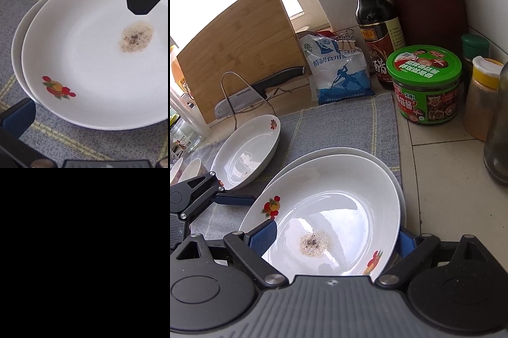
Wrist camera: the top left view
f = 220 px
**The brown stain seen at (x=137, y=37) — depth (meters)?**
Estimated at 0.194 meters.

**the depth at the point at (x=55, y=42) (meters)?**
It's 0.198 meters away.

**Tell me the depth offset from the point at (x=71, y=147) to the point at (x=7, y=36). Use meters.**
Roughly 0.080 meters.

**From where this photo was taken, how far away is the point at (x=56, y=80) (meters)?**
About 0.177 meters from the camera.

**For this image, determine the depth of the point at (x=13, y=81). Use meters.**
The camera is 0.216 meters from the point at (x=13, y=81).

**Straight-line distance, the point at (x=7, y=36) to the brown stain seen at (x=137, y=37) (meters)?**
Roughly 0.155 meters in a straight line.

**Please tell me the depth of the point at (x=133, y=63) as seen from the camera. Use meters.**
The point at (x=133, y=63) sits about 0.183 meters away.

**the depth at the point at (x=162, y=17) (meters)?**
It's 0.192 meters away.

